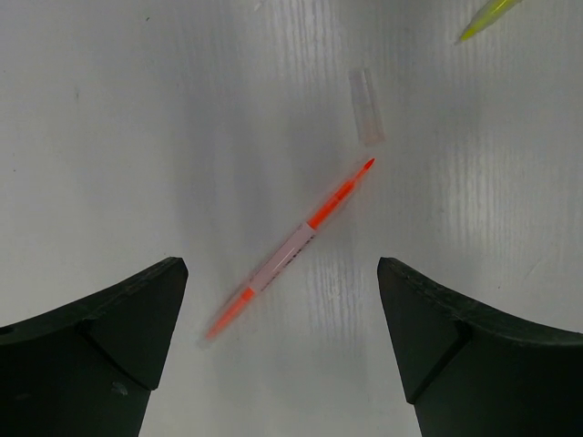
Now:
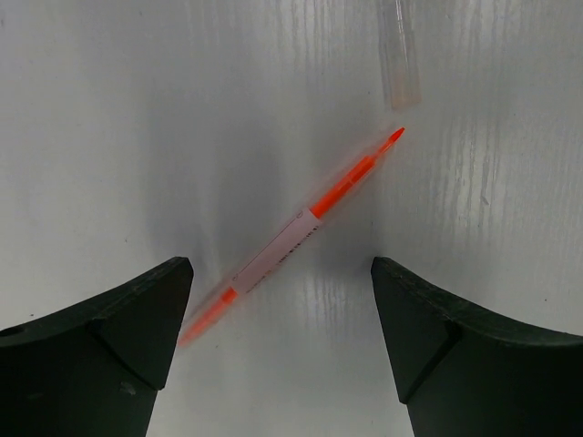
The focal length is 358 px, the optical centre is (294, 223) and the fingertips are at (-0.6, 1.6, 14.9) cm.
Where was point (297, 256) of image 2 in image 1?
[299, 259]
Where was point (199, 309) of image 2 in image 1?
[224, 307]
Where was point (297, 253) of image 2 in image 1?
[300, 257]
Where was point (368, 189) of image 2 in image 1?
[351, 205]
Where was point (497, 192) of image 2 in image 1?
[450, 203]
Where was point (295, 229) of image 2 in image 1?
[297, 238]
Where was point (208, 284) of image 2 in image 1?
[230, 285]
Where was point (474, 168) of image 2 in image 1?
[431, 186]
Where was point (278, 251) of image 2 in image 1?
[285, 256]
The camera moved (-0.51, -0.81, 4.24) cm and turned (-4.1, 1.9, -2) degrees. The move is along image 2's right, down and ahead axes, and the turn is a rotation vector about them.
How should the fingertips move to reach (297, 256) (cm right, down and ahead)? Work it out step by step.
Same point in image 1: (299, 259)
Lens distortion: small
Corrected for the turn = (299, 259) rotated by (4.1, -1.9, 2) degrees = (286, 233)
Parallax in y = 233 - 256 = -23 px
Pixels from centre = 233 - 223 = 10 px
Depth = (focal length * move down - pixels from centre * move ahead) / parallax = (358 * (-0.81) - 10 * 4.24) / (-23) = (-289.98 - 42.4) / (-23) = -332.38 / (-23) = 14.5 cm
Right of the camera = (x - centre x) * depth / focal length = (297 - 294) * 14.5 / 358 = 0.1 cm
Down from the camera = (y - centre y) * depth / focal length = (256 - 223) * 14.5 / 358 = 1.3 cm
From the fingertips = (right, down, depth) - fingertips = (0.1, 1.3, 14.5) - (-0.6, 1.6, 14.9) = (0.7, -0.3, -0.4) cm
Would the fingertips close on that exact spot? yes
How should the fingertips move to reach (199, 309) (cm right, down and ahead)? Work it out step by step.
Same point in image 1: (224, 307)
Lens distortion: small
Corrected for the turn = (224, 307) rotated by (4.1, -1.9, 2) degrees = (210, 278)
Parallax in y = 278 - 309 = -31 px
Pixels from centre = 278 - 223 = 55 px
Depth = (focal length * move down - pixels from centre * move ahead) / parallax = (358 * (-0.81) - 55 * 4.24) / (-31) = (-289.98 - 233.2) / (-31) = -523.18 / (-31) = 16.9 cm
Right of the camera = (x - centre x) * depth / focal length = (199 - 294) * 16.9 / 358 = -4.5 cm
Down from the camera = (y - centre y) * depth / focal length = (309 - 223) * 16.9 / 358 = 4.1 cm
From the fingertips = (right, down, depth) - fingertips = (-4.5, 4.1, 16.9) - (-0.6, 1.6, 14.9) = (-3.9, 2.5, 2.0) cm
Would the fingertips close on that exact spot? no
